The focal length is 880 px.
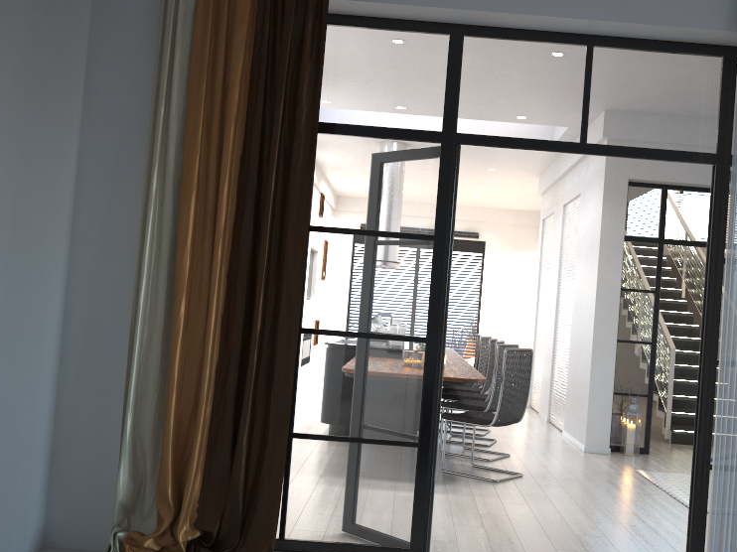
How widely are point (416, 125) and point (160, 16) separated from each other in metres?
1.33

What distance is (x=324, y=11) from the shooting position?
4.13 meters

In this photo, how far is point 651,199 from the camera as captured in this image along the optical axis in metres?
8.70

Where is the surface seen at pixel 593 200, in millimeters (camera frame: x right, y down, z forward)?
(2324, -785, 8983)

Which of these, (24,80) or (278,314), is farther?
(278,314)

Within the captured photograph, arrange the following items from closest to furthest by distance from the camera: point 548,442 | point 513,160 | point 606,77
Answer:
point 606,77, point 548,442, point 513,160

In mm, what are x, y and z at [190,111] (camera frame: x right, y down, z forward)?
(-831, -769, 4190)

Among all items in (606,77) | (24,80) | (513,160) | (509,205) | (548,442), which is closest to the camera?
(24,80)

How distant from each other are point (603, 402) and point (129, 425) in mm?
5540

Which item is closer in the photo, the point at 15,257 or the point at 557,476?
the point at 15,257

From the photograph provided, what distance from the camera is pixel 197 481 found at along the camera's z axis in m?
4.08

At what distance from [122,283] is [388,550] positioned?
72.2 inches

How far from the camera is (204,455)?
161 inches

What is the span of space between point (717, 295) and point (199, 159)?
262 cm

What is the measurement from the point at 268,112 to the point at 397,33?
81 centimetres

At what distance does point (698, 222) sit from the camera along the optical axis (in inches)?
341

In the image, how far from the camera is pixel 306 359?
4.42 m

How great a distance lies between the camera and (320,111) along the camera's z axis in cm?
446

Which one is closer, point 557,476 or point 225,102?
point 225,102

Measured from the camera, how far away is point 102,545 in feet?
13.8

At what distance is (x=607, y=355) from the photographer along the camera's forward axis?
27.8ft

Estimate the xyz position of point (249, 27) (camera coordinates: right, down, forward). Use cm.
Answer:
(-56, -118, 423)

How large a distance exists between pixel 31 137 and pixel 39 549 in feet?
6.23
